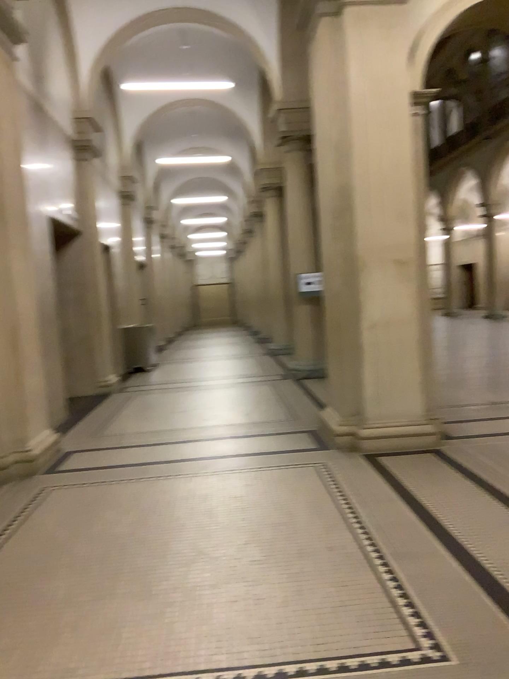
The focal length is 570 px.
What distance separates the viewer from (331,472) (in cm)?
452

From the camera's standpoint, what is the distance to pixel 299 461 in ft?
15.9

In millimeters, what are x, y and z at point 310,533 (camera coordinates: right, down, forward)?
(345, 1220, 3430)

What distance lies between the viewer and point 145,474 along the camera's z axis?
474cm

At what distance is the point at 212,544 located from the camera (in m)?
3.36

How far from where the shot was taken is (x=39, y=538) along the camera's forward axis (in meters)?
3.64

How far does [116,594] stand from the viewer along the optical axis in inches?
112

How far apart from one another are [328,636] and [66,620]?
121cm

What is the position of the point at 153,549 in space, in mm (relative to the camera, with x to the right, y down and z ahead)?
(-589, 1283, 3344)

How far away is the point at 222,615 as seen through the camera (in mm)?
2598

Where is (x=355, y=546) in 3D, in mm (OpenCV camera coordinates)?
(579, 1217, 3211)

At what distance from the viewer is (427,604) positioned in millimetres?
2566

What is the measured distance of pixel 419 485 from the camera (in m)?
4.12

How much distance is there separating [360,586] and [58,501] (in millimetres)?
2530
